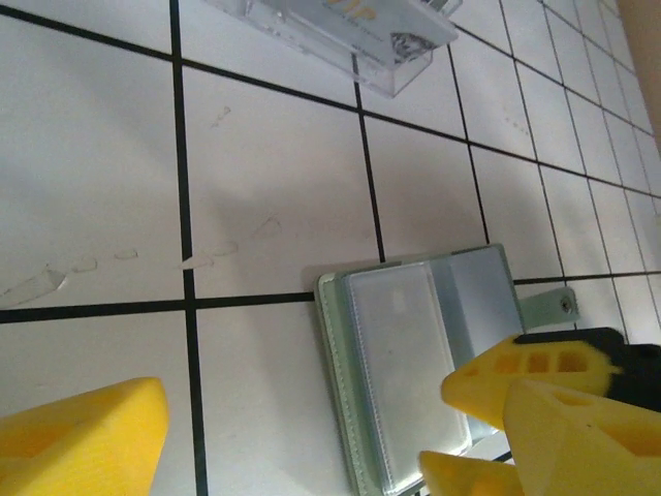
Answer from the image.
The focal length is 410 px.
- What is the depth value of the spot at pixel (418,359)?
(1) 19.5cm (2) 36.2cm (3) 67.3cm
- (1) 19.5cm
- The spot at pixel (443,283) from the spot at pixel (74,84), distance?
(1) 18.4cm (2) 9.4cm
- (1) 18.4cm
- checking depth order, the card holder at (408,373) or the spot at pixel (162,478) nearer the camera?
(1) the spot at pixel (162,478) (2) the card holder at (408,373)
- (1) the spot at pixel (162,478)
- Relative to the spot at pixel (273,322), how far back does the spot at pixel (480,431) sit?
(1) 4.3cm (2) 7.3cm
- (1) 4.3cm
